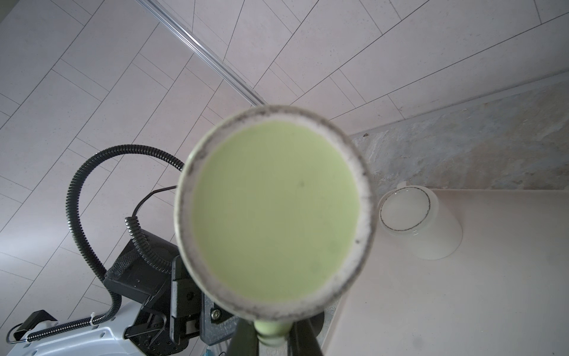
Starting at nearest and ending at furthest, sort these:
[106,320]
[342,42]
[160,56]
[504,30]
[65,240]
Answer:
[106,320] < [504,30] < [342,42] < [65,240] < [160,56]

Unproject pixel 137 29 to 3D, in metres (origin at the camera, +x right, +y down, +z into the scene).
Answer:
(-0.430, -0.483, 0.635)

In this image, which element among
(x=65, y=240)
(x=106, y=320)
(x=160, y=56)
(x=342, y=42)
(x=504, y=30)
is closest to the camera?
(x=106, y=320)

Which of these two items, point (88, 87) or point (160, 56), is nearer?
point (88, 87)

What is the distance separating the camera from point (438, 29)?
13.68 inches

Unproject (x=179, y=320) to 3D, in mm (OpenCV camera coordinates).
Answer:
(-78, 100, 167)

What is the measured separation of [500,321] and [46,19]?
3.645ft

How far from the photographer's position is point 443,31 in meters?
0.347

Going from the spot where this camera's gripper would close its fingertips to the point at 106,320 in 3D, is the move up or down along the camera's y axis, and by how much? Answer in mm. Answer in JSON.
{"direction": "down", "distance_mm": 109}

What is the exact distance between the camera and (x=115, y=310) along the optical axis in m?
0.259

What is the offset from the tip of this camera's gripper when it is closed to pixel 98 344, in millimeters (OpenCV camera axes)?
(-229, 137, 166)

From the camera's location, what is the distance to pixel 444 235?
0.277m

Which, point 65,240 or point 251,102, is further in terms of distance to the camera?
point 251,102

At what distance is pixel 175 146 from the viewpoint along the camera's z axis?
69.3cm

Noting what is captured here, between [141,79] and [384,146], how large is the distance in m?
0.762

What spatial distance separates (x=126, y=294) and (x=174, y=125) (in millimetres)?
601

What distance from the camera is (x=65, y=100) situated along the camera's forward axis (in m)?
0.576

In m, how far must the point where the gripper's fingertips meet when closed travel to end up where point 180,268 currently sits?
0.117

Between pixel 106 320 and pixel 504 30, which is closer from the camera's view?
pixel 106 320

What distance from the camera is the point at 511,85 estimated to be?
358 mm

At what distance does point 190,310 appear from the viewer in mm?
173

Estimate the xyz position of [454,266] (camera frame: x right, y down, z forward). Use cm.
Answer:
(25.8, 9.9, 28.3)

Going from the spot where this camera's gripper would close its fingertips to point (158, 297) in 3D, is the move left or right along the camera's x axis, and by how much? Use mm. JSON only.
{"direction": "left", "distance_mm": 125}

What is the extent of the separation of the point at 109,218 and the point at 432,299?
81.8 cm

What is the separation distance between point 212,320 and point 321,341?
325 millimetres

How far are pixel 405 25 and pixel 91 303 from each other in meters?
1.034

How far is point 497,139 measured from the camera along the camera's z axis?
0.322 metres
